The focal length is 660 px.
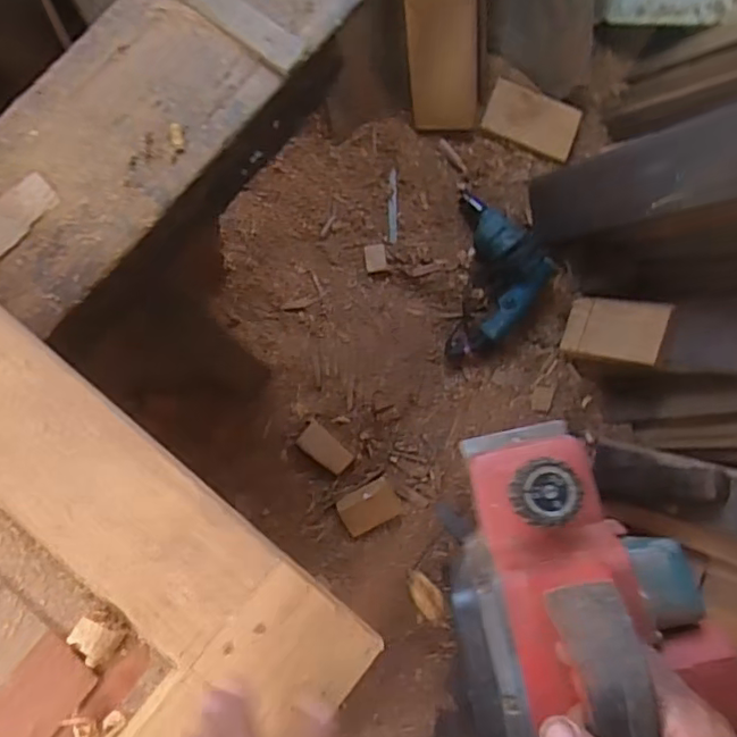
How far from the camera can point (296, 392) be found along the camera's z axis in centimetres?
111.8

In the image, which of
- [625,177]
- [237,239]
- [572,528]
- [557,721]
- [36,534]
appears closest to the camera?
[557,721]

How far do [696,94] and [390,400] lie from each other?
0.688 m

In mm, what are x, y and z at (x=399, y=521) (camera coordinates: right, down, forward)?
(52, 262, 1120)

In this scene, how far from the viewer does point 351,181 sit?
3.799ft

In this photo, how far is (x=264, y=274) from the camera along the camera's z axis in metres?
1.110

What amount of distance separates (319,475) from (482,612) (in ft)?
2.393

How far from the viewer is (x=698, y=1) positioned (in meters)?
1.066

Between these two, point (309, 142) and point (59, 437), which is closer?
point (59, 437)

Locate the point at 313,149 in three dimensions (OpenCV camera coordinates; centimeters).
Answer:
(-9.4, -37.8, 113.6)

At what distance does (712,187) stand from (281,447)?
752mm

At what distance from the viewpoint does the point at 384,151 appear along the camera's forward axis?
1159 millimetres

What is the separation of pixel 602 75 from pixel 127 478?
117.6 centimetres

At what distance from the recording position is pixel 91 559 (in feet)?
1.541

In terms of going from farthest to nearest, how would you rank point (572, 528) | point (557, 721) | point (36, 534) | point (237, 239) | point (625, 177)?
1. point (237, 239)
2. point (625, 177)
3. point (36, 534)
4. point (572, 528)
5. point (557, 721)

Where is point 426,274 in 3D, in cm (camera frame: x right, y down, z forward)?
(10.1, -16.5, 114.8)

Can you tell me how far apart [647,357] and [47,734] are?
36.41 inches

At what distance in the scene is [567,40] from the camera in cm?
107.5

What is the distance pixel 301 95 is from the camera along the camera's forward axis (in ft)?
2.145

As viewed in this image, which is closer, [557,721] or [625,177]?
[557,721]

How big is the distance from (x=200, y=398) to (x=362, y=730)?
60.2 centimetres

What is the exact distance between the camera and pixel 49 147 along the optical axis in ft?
1.963
